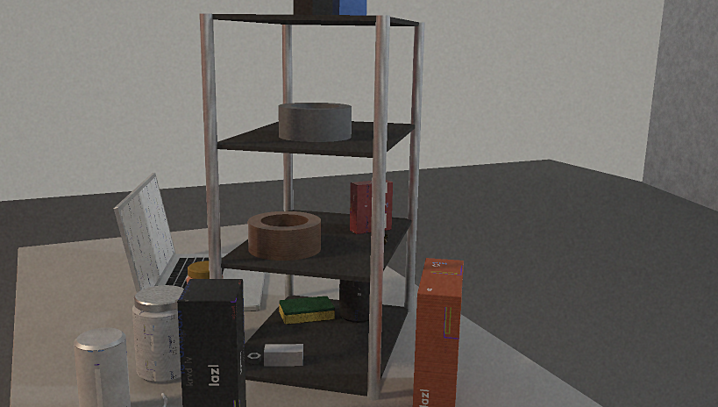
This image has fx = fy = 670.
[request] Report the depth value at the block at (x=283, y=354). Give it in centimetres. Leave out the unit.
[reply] 107.0
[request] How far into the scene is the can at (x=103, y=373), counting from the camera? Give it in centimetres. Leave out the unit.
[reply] 88.5
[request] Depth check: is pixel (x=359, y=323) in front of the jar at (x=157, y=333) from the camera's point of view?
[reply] no
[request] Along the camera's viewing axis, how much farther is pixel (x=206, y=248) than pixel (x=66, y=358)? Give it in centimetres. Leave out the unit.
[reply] 58.2
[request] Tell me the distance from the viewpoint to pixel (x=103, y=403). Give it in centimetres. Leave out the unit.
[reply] 89.4
